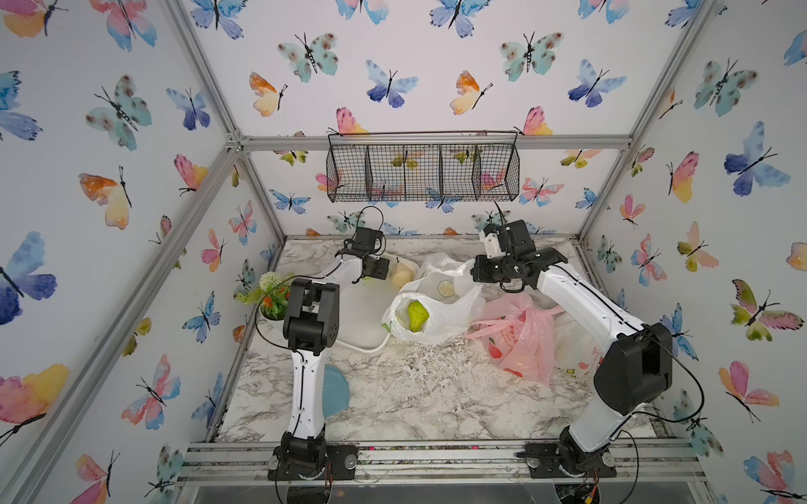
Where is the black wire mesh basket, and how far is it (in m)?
(354, 169), 1.002 m
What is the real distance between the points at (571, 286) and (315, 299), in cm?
48.7
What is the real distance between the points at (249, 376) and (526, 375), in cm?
76.2
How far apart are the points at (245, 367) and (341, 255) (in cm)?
45.5
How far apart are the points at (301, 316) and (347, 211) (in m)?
0.650
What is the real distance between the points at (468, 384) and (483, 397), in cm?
5.3
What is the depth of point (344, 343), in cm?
87.5
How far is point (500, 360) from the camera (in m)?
0.878
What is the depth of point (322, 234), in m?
1.274
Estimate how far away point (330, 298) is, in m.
0.607
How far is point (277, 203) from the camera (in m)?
1.150
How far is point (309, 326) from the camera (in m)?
0.607
